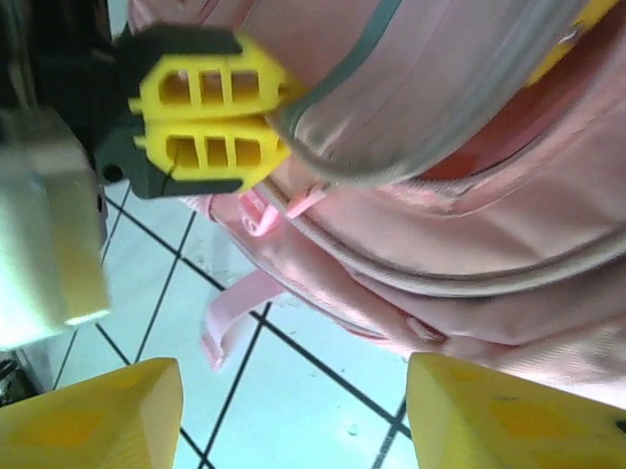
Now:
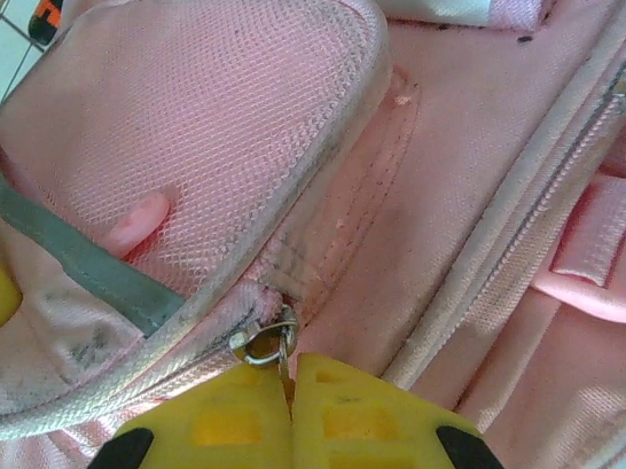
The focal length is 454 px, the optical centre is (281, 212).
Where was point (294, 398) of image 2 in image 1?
on the gripper
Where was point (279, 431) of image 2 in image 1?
on the gripper
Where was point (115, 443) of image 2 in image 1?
on the gripper
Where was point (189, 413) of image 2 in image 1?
on the gripper
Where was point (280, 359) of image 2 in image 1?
on the gripper
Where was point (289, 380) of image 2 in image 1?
on the gripper
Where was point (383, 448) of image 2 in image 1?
on the gripper
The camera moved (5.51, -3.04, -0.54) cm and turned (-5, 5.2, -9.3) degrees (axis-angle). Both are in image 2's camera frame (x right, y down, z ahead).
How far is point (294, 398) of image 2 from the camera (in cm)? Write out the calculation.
Match in image 1: it moves with the camera, so can't triangulate
Estimated depth ~ 7.1 cm
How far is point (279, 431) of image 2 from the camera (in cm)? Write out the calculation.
Match in image 1: it moves with the camera, so can't triangulate
Estimated depth ~ 6.2 cm
